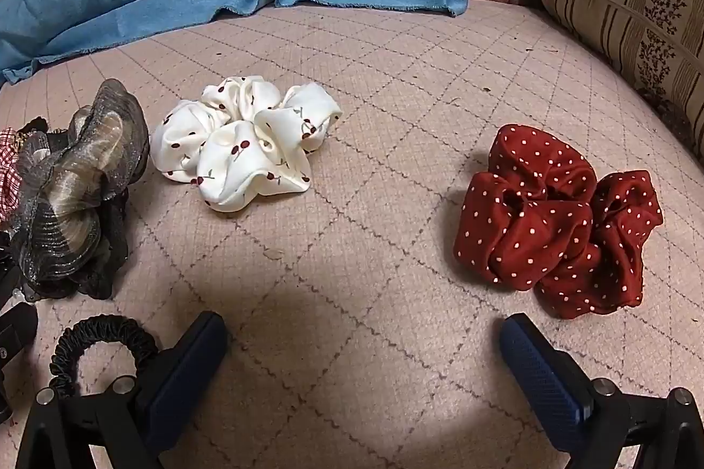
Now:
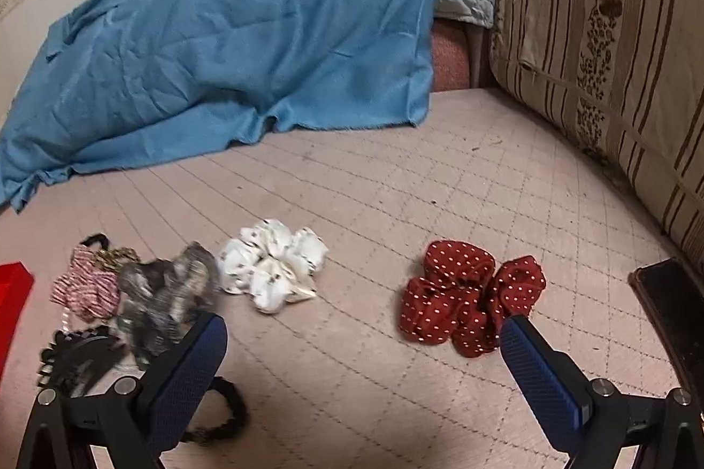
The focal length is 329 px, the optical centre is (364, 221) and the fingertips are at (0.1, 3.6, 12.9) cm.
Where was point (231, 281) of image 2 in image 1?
[174, 158]
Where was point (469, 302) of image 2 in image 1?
[587, 221]
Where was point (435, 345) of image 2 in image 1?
[511, 293]
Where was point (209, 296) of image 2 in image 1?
[122, 173]
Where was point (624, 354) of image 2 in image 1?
out of view
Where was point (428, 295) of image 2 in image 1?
[512, 202]
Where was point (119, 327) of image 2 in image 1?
[10, 232]
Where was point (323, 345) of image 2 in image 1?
[314, 277]
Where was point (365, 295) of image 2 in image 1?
[392, 198]
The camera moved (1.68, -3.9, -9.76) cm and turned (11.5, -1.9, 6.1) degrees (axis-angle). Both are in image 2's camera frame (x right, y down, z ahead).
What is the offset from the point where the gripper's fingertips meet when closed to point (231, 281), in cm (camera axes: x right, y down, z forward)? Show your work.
Same point in image 1: (174, 158)
Lens distortion: too large to triangulate
Estimated depth ≈ 23.7 cm
Right of the camera ≈ -10.3 cm
Down from the camera ≈ 4.6 cm
From the fingertips = (right, down, depth) − fingertips = (-10.3, 4.6, 23.7) − (0.1, 3.6, 12.9) = (-10.4, 1.0, 10.8) cm
Would the fingertips close on that exact spot? no
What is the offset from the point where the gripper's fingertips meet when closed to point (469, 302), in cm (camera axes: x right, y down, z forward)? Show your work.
Same point in image 1: (587, 221)
Lens distortion: too large to triangulate
Estimated depth ≈ 19.2 cm
Right of the camera ≈ 6.5 cm
Down from the camera ≈ 5.0 cm
From the fingertips = (right, down, depth) − fingertips = (6.5, 5.0, 19.2) − (0.1, 3.6, 12.9) = (6.4, 1.4, 6.3) cm
Would the fingertips close on that exact spot? no
